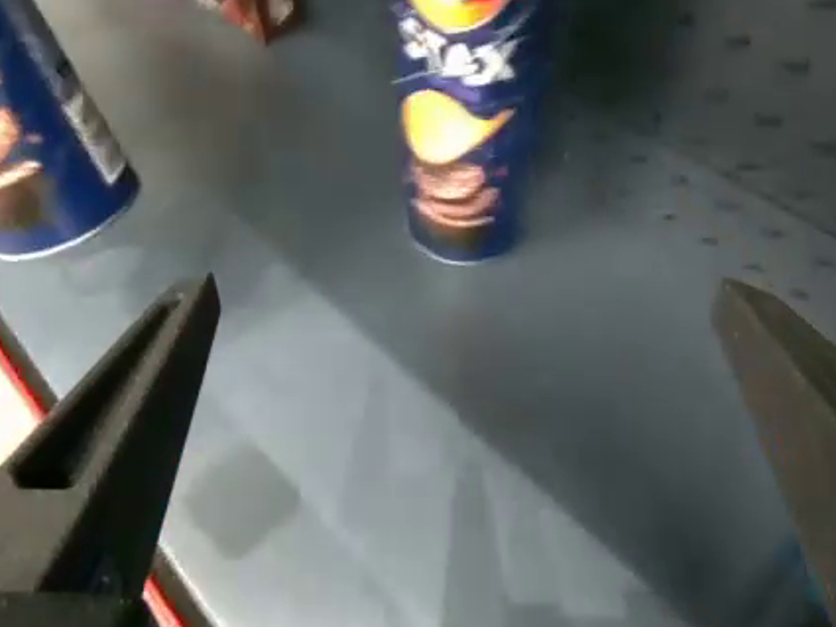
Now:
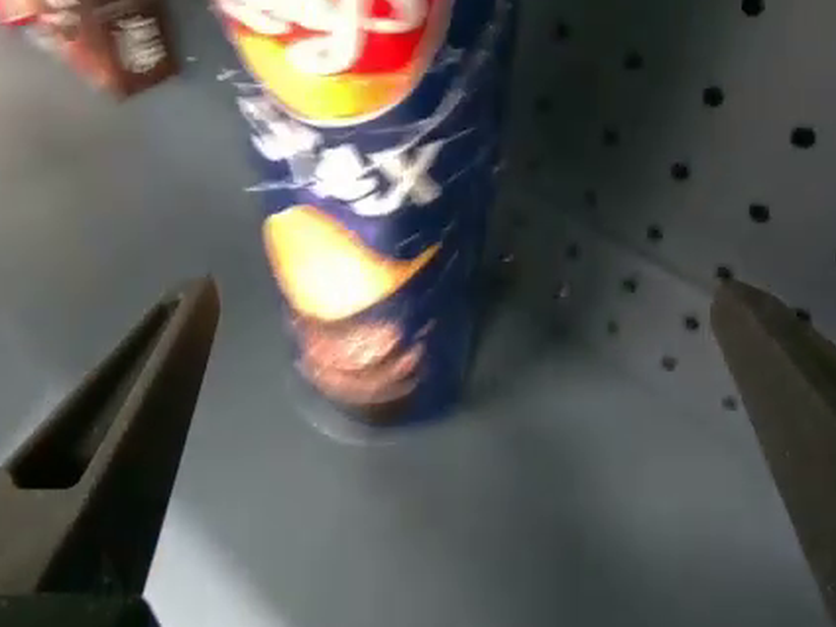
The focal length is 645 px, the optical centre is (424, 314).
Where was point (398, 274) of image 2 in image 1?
[486, 130]
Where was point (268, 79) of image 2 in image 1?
[420, 6]
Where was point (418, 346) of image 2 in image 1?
[494, 189]
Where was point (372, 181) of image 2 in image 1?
[475, 65]
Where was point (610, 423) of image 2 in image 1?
[628, 263]
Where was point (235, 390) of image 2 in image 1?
[365, 241]
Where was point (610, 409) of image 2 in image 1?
[629, 254]
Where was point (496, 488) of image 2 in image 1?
[546, 301]
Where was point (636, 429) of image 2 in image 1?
[647, 267]
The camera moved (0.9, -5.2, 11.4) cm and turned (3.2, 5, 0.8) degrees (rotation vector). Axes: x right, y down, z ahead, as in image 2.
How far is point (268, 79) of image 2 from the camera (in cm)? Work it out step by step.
In image 1: (420, 6)
Lens distortion: small
Without the rotation = (420, 6) rotated by (-3.2, -5, -0.8) degrees = (360, 48)
Parallax in x = 360 - 268 = 92 px
Pixels from centre = 360 - 424 = -64 px
Depth = (focal length × move right - pixels from centre × move ahead) / parallax = (645 × 0.9 - (-64) × 11.4) / 92 = (580.5 - (-729.6)) / 92 = 1310.1 / 92 = 14.2 cm
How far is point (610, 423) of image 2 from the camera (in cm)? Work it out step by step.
In image 1: (628, 263)
Lens distortion: small
Without the rotation = (628, 263) rotated by (-3.2, -5, -0.8) degrees = (567, 298)
Parallax in y = 298 - 423 = -125 px
Pixels from centre = 298 - 314 = -16 px
Depth = (focal length × move down - pixels from centre × move ahead) / parallax = (645 × (-5.2) - (-16) × 11.4) / (-125) = (-3354 - (-182.4)) / (-125) = -3171.6 / (-125) = 25.4 cm
